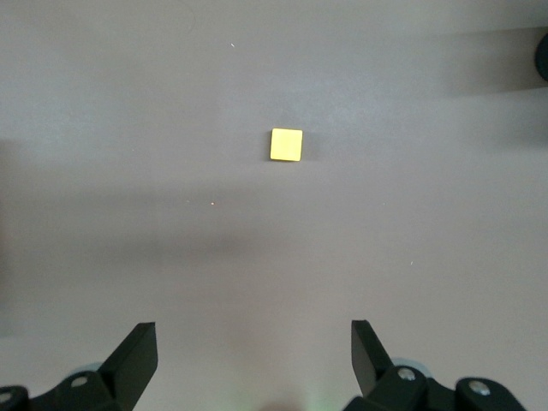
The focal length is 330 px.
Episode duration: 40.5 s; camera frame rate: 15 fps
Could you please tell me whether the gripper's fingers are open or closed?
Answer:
Open, spread apart
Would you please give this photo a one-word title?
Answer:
Cube
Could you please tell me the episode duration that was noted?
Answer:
40.5 s
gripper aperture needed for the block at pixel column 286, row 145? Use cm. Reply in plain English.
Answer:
That'd be about 5.2 centimetres.
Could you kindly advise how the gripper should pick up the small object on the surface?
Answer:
Centre the open fingers over it, lower them gently and close them on two opposite sides with light pressure.
